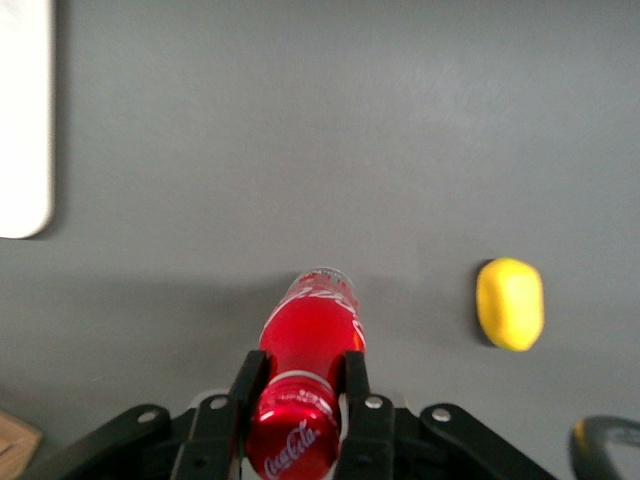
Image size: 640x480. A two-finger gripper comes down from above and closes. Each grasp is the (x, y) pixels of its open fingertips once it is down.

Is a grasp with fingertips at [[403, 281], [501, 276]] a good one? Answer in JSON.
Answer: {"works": false, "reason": "finger_hits_object"}

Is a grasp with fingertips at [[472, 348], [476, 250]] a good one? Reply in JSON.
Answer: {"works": false, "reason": "slips"}

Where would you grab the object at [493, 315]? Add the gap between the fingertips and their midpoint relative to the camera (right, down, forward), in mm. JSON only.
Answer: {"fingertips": [[459, 302], [547, 290]], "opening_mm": 78, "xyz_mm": [158, 50, 339]}

